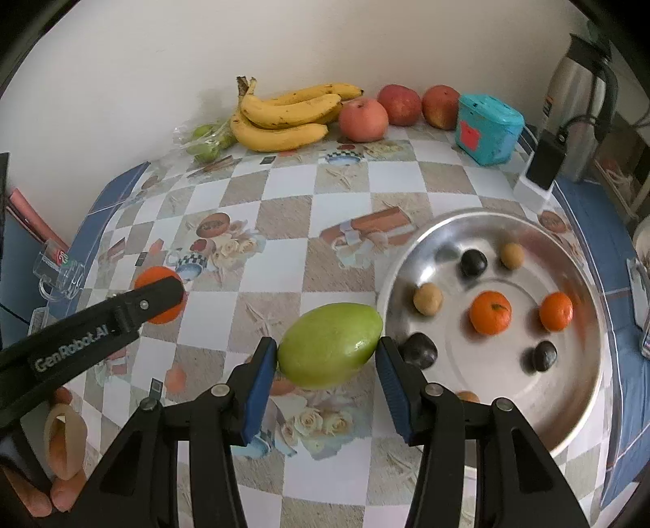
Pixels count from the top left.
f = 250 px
Q: Out of the point at (410,328) and the point at (143,143), which is closer in?
A: The point at (410,328).
Q: How far is the teal box at (487,128) from where the picture was taken, in centimetres?
A: Its depth is about 22.1 centimeters.
Q: Guess how far the green mango at (329,345) is from the lens. Use centimetres.
A: 10.6 centimeters or so.
Q: What is the depth value of the point at (341,118), in centimetres?
A: Roughly 30.3 centimeters from the viewpoint.
Q: From where this photo was taken, how far away is the point at (343,76), in centimetres?
A: Looks like 33.7 centimeters.
